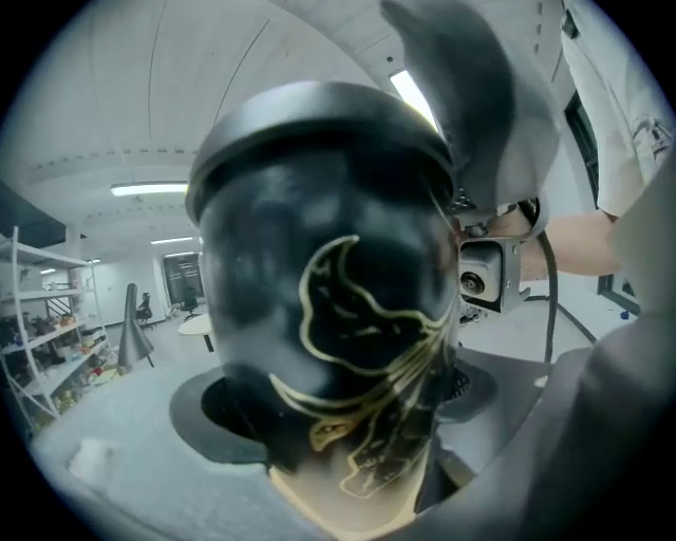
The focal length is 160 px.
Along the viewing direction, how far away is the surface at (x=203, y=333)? 114.8 centimetres.
